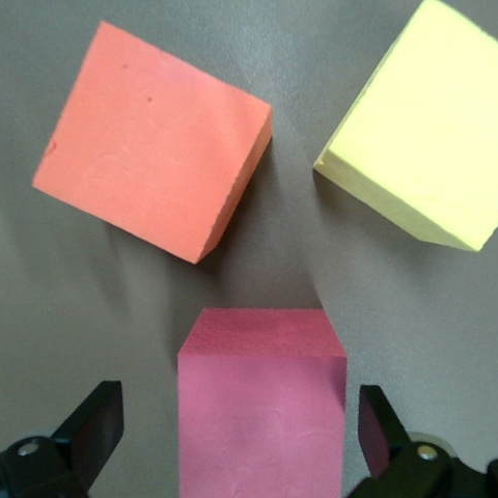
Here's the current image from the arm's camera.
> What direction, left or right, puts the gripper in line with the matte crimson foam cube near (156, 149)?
left
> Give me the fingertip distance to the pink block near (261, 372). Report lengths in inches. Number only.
1.2
